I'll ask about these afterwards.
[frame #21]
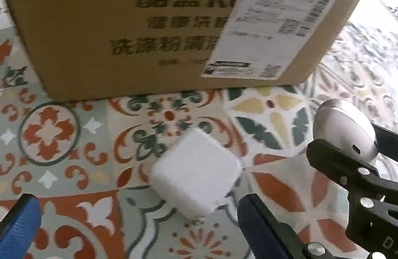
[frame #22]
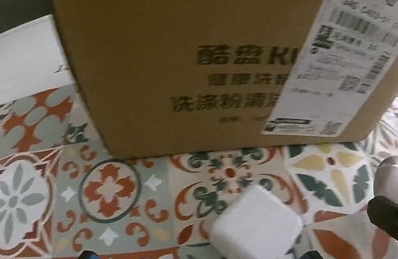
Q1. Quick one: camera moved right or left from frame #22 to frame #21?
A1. right

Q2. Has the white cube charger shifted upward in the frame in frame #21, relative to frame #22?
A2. yes

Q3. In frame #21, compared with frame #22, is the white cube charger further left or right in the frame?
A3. left

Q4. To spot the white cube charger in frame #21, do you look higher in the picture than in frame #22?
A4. yes

